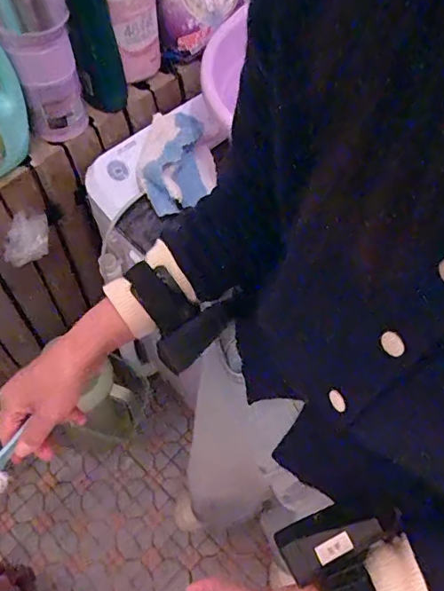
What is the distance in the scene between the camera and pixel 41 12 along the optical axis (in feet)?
2.25

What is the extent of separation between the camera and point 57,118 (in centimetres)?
73.6

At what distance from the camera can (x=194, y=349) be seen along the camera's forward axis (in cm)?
45.2

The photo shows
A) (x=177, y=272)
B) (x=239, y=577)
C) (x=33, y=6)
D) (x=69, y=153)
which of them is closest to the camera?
(x=177, y=272)

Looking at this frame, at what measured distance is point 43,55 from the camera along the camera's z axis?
0.66 m

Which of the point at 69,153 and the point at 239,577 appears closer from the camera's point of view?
the point at 69,153

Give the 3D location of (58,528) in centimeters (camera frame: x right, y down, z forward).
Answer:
(-37.9, 53.9, 115.4)

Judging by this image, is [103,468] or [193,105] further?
[103,468]

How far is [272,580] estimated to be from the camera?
3.510 feet

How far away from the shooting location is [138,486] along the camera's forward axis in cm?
118.2

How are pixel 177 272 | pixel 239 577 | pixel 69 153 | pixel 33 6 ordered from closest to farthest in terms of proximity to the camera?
pixel 177 272 → pixel 33 6 → pixel 69 153 → pixel 239 577

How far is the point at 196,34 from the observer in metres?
0.84

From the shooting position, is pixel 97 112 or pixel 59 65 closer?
pixel 59 65

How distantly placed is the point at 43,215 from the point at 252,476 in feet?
1.69

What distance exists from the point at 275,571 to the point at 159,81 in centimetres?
101.1

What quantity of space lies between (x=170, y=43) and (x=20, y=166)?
0.33 metres

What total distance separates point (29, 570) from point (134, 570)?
0.776 feet

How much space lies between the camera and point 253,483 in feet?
2.57

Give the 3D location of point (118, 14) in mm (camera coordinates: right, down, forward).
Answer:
(-156, -423, 748)

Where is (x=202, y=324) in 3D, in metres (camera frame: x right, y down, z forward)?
(-0.018, 0.026, 0.447)

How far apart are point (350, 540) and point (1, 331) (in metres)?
0.68

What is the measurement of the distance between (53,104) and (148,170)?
0.535ft

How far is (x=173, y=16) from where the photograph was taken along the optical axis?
81.0cm
